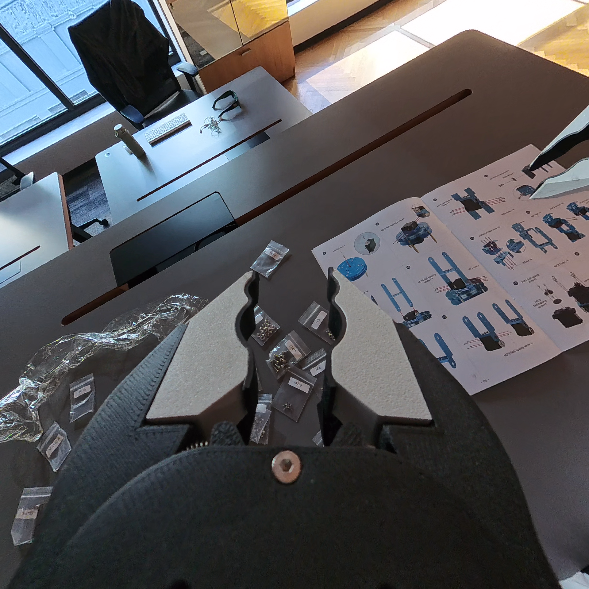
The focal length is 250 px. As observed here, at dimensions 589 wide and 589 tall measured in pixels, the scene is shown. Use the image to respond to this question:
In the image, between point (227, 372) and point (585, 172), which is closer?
point (227, 372)

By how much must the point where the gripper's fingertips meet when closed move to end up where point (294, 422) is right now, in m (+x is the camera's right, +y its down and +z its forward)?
(0.000, 0.184, 0.174)

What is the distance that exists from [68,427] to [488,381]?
1.951 feet

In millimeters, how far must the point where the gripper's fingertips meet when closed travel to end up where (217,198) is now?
431

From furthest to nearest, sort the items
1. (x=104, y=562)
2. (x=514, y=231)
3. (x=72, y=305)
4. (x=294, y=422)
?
(x=72, y=305), (x=514, y=231), (x=294, y=422), (x=104, y=562)

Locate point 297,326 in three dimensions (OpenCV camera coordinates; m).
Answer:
(0.005, 0.048, 0.375)

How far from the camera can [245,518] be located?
4.3cm

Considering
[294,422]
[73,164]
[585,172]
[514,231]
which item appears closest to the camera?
[585,172]

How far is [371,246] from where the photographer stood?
1.298 ft

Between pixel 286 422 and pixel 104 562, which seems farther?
pixel 286 422

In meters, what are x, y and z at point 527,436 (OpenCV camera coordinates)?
(0.261, 0.160, 0.277)

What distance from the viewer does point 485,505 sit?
4.8 cm

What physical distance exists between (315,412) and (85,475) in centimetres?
30.6

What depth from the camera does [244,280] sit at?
0.396 feet

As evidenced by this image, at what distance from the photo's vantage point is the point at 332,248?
1.358 feet

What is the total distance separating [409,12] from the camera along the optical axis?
8.870 feet

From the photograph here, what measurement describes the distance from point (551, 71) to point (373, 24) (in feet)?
11.358

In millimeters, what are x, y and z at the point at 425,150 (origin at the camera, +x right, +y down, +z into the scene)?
(241, -266, 457)

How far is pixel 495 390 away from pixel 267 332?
302 mm

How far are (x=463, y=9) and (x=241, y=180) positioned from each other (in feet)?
12.628

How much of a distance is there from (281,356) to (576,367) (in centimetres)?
35.9

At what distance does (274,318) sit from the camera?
0.388 metres

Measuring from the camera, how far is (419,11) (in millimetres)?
2681

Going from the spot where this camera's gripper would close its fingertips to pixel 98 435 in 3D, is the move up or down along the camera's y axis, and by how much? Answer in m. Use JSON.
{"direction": "down", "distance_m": 0.048}

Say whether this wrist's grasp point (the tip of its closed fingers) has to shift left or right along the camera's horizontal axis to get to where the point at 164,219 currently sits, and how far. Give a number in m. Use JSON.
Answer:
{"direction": "left", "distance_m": 0.269}

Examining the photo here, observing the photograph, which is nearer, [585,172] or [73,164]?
[585,172]

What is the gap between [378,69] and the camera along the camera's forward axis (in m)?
2.428
